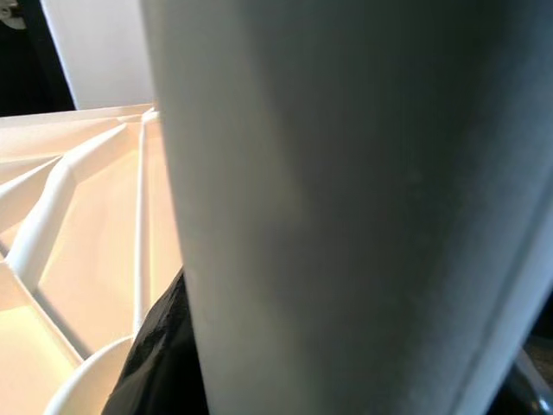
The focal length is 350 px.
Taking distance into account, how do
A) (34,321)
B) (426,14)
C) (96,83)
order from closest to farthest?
1. (426,14)
2. (34,321)
3. (96,83)

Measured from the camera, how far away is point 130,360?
66mm

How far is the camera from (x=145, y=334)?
69mm

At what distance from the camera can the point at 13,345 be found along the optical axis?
15.5 centimetres

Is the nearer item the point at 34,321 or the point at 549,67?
the point at 549,67

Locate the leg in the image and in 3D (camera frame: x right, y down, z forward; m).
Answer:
[345, 216], at (0.009, 0.002, 0.047)

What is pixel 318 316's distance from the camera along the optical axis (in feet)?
0.18

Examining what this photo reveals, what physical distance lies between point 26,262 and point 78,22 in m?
0.45

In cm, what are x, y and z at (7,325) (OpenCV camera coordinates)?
(-12.9, 5.9, 16.4)

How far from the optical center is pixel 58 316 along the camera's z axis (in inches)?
6.70

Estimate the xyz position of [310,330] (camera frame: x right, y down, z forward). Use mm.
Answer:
(5, 20, 55)

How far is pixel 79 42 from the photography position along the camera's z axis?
0.52 m

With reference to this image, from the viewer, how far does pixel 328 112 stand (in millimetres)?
42

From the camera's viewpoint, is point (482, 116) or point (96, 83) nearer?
point (482, 116)

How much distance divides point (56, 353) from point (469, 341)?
0.537ft

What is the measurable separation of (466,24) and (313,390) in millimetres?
59

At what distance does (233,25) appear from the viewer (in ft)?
0.13
